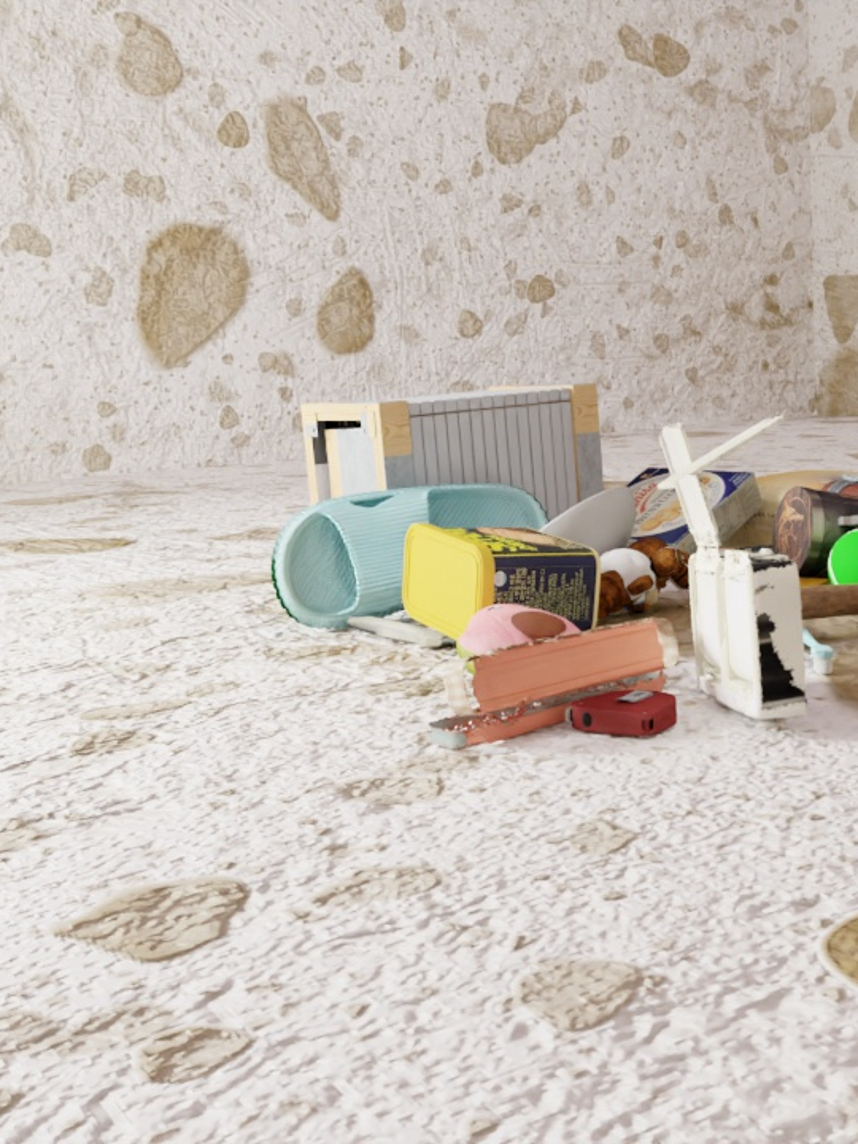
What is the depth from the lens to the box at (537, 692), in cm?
90.2
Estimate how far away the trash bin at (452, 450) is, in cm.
140.9
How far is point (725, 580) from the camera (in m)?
0.85
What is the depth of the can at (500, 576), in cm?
112.6
